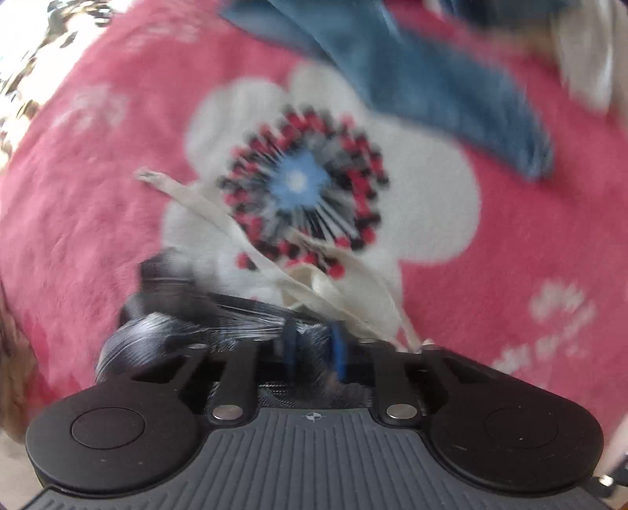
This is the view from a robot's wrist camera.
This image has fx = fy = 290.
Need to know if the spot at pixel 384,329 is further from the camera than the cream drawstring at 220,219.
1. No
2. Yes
1. No
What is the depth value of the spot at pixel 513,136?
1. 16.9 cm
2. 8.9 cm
1. 16.9 cm
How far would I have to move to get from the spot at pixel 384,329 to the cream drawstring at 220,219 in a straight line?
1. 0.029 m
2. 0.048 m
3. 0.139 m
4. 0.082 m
3. 0.139 m
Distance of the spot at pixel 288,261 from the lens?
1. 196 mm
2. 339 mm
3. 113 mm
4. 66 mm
1. 196 mm
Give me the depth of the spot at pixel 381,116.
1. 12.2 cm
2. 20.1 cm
2. 20.1 cm
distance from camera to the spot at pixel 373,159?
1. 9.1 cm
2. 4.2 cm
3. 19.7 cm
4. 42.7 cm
3. 19.7 cm
